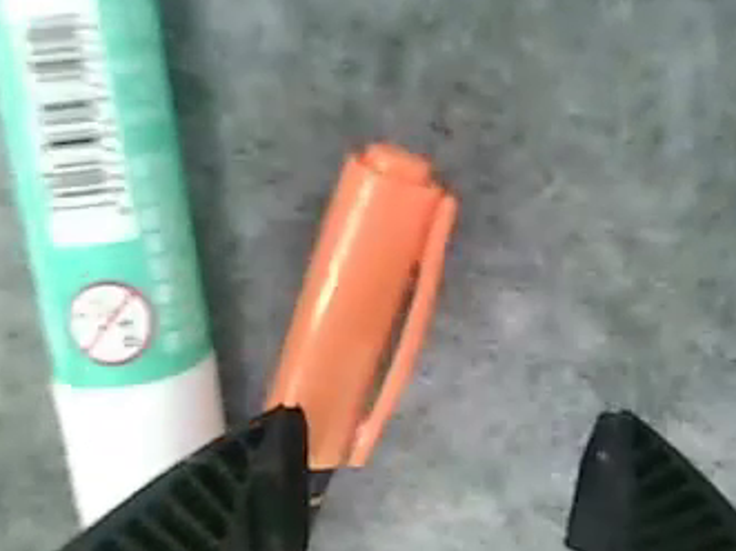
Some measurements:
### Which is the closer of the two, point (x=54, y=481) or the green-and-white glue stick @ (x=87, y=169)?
The green-and-white glue stick @ (x=87, y=169).

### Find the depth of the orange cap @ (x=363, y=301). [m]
0.130 metres.

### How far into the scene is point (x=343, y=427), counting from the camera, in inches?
5.3 inches.

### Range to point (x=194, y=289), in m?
0.131 metres.

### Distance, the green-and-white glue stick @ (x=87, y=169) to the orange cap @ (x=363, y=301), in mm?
38 millimetres.

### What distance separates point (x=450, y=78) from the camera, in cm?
13.2 centimetres.

